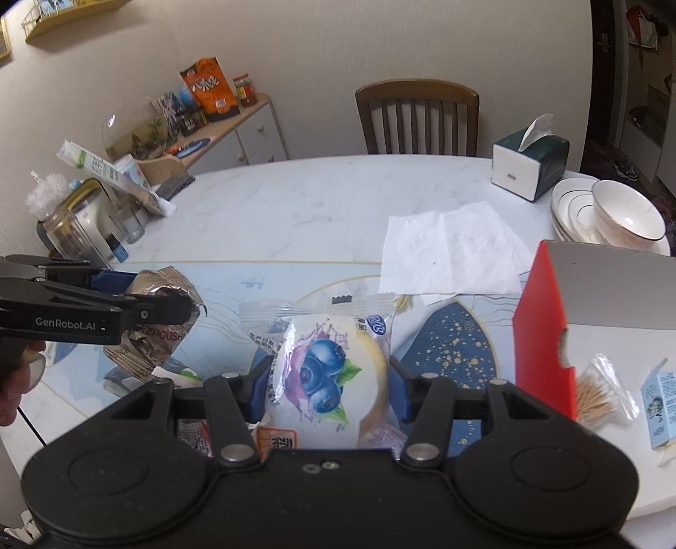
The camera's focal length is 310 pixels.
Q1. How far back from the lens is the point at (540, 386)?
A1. 7.2 inches

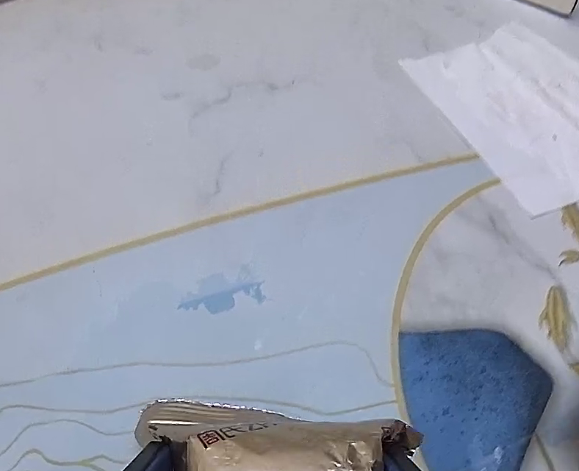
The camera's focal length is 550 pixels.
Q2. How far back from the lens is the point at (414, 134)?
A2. 12.2 inches

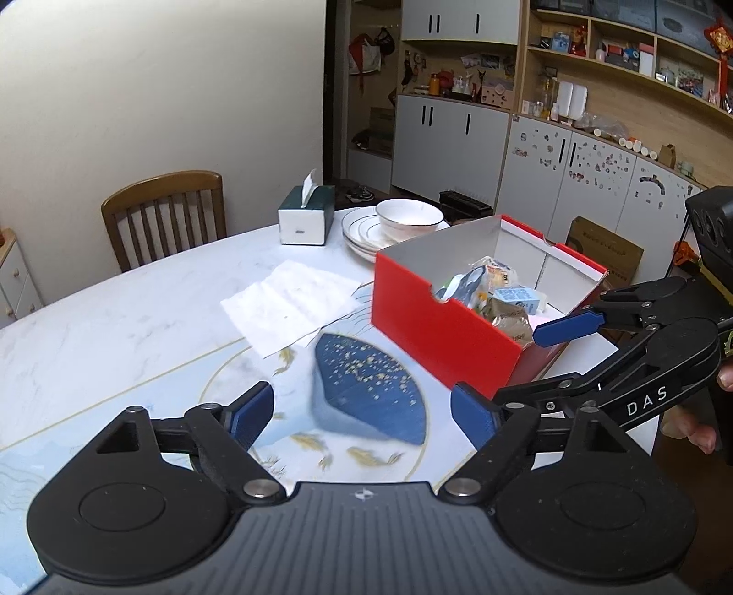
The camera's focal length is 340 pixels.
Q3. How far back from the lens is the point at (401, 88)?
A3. 92.0 inches

